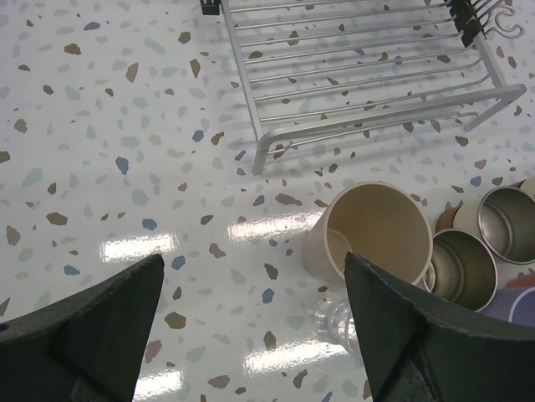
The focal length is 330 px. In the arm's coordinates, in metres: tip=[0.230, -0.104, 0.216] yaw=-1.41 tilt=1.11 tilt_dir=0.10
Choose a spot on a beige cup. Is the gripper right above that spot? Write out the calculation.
Beige cup: at (374, 221)
Going straight down, the gripper lands at: (238, 277)
Error right in the image ~ 0.122 m
Error up in the image ~ 0.049 m
Image right, in the arm's axes = (cos(yaw), sin(yaw)) = (cos(-1.41), sin(-1.41)) = (0.160, -0.987)
Image up, in the arm's axes = (-sin(yaw), cos(yaw)) = (0.987, 0.160)
Move = error right * image right + error up * image up = 0.122 * (0.160, -0.987) + 0.049 * (0.987, 0.160) = (0.068, -0.113) m
Target = tip + move = (0.230, -0.104) + (0.068, -0.113) = (0.298, -0.217) m
Length of the move = sqrt(0.068**2 + (-0.113)**2) = 0.132 m
Lined up (within 0.02 m)? 0.132 >= 0.02, so no
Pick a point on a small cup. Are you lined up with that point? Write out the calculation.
Small cup: at (461, 275)
Going straight down, the gripper lands at: (238, 277)
Error right in the image ~ 0.230 m
Error up in the image ~ 0.001 m
Image right, in the arm's axes = (cos(yaw), sin(yaw)) = (cos(-1.41), sin(-1.41)) = (0.160, -0.987)
Image up, in the arm's axes = (-sin(yaw), cos(yaw)) = (0.987, 0.160)
Move = error right * image right + error up * image up = 0.230 * (0.160, -0.987) + 0.001 * (0.987, 0.160) = (0.038, -0.227) m
Target = tip + move = (0.230, -0.104) + (0.038, -0.227) = (0.268, -0.331) m
Length of the move = sqrt(0.038**2 + (-0.227)**2) = 0.230 m
Lined up (within 0.02 m)? 0.230 >= 0.02, so no
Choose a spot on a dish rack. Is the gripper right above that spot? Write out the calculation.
Dish rack: at (331, 69)
Going straight down, the gripper lands at: (238, 277)
Error right in the image ~ 0.113 m
Error up in the image ~ 0.267 m
Image right, in the arm's axes = (cos(yaw), sin(yaw)) = (cos(-1.41), sin(-1.41)) = (0.160, -0.987)
Image up, in the arm's axes = (-sin(yaw), cos(yaw)) = (0.987, 0.160)
Move = error right * image right + error up * image up = 0.113 * (0.160, -0.987) + 0.267 * (0.987, 0.160) = (0.282, -0.069) m
Target = tip + move = (0.230, -0.104) + (0.282, -0.069) = (0.512, -0.173) m
Length of the move = sqrt(0.282**2 + (-0.069)**2) = 0.290 m
Lined up (within 0.02 m)? 0.290 >= 0.02, so no
